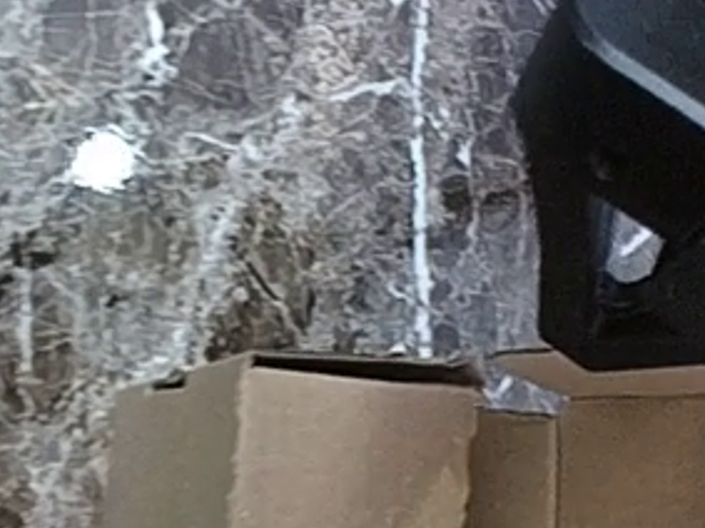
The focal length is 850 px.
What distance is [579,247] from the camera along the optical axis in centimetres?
13.0

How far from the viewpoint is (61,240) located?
9.85 inches

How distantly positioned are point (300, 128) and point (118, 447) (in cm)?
13.5

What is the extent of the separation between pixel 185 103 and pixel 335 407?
0.496 ft

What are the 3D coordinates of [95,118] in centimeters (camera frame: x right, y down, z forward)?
(-8.2, -4.7, 26.5)

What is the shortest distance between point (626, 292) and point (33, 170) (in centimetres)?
18.0

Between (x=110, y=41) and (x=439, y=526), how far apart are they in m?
0.19

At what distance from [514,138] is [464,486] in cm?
21.4

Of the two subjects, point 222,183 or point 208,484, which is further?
point 222,183

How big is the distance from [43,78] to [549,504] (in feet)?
0.65

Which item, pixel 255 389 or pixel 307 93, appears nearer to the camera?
pixel 255 389

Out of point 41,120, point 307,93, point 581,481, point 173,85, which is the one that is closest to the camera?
point 581,481

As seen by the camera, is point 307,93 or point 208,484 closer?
point 208,484

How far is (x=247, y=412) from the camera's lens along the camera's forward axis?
6.36 inches

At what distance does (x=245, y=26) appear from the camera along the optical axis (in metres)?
0.30

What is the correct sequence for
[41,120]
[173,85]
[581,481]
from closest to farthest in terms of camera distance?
1. [581,481]
2. [41,120]
3. [173,85]

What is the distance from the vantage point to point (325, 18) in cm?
32.8

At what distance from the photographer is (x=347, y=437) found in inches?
6.76

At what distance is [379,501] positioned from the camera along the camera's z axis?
0.17 metres

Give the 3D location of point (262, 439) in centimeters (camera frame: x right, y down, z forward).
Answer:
(-1.7, 3.4, 16.2)

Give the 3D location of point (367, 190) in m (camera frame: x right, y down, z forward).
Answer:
(0.006, -0.027, 0.320)

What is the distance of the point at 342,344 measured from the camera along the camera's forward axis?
0.30m

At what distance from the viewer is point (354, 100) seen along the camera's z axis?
1.069 ft
